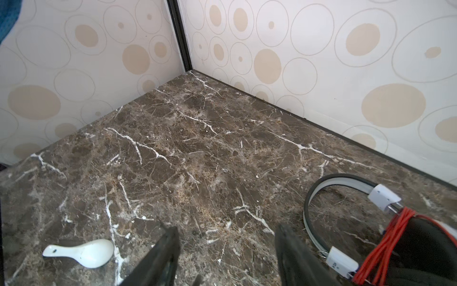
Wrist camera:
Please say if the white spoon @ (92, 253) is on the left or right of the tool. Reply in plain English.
For the white spoon @ (92, 253), it's left.

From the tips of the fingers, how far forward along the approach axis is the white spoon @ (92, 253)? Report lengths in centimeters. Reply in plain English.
I'd say 11.6 centimetres.

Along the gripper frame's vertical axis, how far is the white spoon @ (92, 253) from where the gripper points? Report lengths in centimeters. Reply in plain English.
Approximately 21.8 centimetres down.

